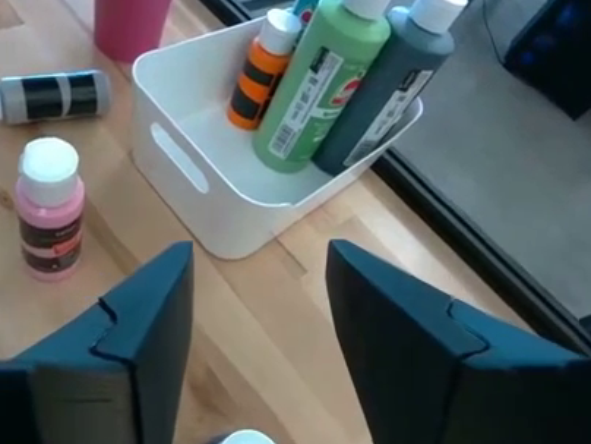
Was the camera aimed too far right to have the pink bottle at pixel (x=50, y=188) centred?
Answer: yes
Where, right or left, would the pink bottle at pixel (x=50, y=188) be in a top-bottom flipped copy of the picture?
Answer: left
